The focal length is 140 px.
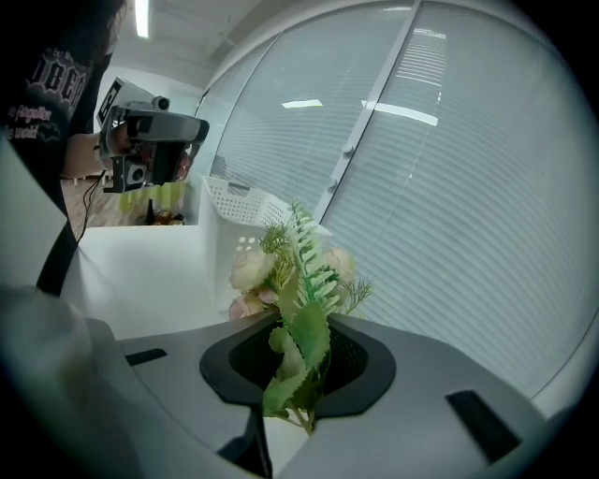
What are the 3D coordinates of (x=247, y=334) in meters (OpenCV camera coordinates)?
(-0.028, 0.051, 0.065)

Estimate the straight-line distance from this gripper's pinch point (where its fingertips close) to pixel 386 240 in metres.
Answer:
0.31

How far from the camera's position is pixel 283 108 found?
1.714 ft

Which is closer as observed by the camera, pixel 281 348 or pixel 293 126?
pixel 281 348

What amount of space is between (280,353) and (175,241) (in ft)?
1.60

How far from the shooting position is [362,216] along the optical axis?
0.35m

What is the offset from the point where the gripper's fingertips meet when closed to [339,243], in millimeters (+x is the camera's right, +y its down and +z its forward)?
(116, -42, 287)

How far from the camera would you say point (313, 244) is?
9.7cm

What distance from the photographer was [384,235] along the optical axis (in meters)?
0.32

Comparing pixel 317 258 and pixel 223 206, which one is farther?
pixel 223 206

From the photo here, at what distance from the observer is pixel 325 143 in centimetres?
40.9

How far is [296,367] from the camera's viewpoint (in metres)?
0.07

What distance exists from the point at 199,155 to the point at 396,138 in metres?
1.91

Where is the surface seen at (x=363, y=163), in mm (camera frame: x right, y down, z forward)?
(171, -208, 340)

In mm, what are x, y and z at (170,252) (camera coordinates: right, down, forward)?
(-377, 36, 326)

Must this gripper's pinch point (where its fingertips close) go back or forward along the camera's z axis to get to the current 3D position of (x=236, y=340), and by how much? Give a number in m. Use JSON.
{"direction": "back", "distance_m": 0.047}

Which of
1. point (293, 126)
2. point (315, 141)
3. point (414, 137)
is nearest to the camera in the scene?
point (414, 137)

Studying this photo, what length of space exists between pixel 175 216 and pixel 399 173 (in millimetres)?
2299

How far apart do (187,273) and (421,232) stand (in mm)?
576

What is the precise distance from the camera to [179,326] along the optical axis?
197 mm

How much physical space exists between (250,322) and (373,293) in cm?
35.5

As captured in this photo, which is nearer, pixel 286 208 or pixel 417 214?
pixel 417 214

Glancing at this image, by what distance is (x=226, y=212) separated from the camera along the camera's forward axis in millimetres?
469

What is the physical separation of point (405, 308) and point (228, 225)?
1.365ft

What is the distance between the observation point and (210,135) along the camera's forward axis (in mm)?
1123

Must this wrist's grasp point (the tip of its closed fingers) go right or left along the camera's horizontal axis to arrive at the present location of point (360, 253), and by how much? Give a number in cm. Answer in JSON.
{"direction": "right", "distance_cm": 16.6}

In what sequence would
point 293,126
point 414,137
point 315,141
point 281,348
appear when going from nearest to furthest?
point 281,348 < point 414,137 < point 315,141 < point 293,126
